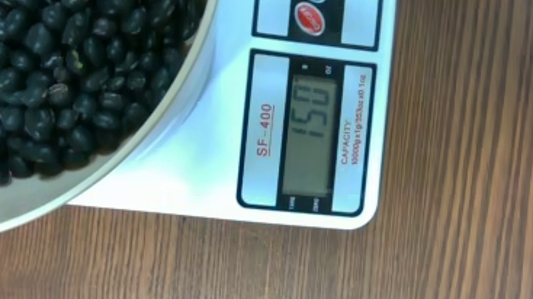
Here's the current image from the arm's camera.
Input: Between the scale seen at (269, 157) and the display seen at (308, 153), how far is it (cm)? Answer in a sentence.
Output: The distance of the display seen at (308, 153) from the scale seen at (269, 157) is about 1.7 cm.
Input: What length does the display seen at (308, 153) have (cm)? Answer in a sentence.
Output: The longest measurement of the display seen at (308, 153) is around 5.1 cm.
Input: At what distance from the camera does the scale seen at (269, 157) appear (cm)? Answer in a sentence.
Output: The distance between the lens and the scale seen at (269, 157) is 20.2 cm.
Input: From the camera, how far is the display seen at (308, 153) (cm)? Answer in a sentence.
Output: From the lens, the display seen at (308, 153) is about 20.4 cm away.
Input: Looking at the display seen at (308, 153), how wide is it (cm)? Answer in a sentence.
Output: Edge to edge, the display seen at (308, 153) spans 2.1 cm.
